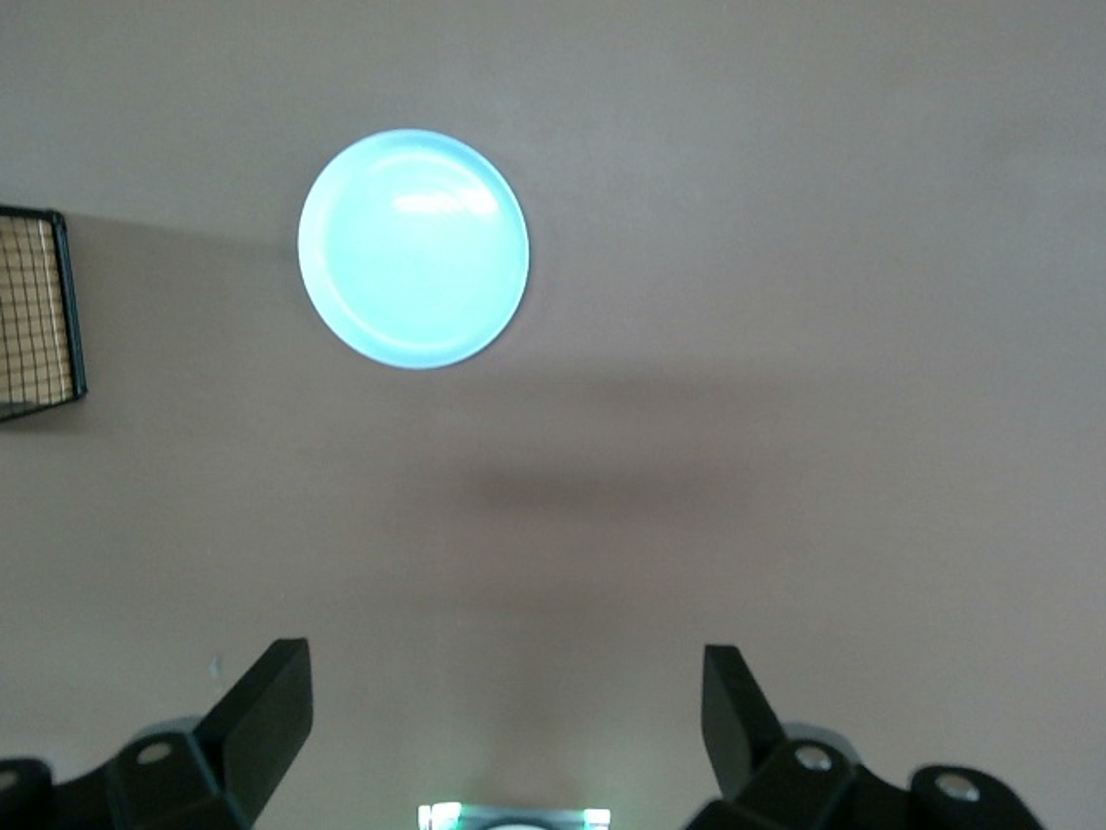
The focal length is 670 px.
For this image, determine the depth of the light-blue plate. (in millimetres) 544
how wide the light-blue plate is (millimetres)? 185
